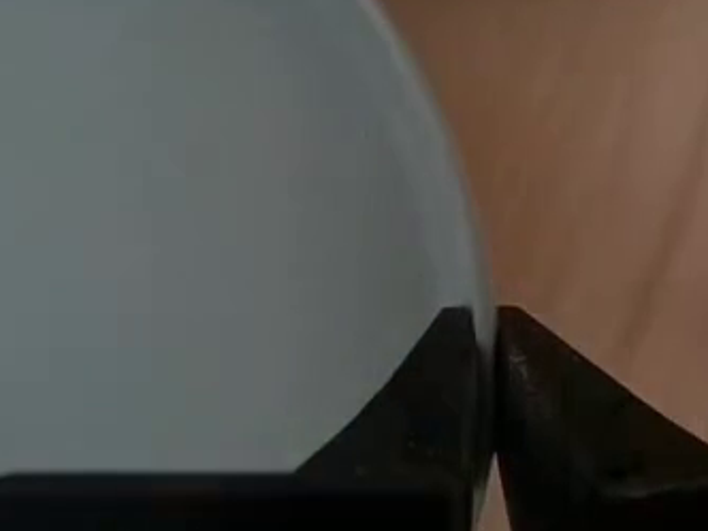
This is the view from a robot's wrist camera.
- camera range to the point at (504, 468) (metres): 0.092
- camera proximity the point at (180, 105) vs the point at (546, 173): point at (180, 105)
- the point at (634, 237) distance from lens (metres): 0.182
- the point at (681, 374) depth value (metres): 0.181
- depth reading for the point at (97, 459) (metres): 0.161
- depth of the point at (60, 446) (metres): 0.163
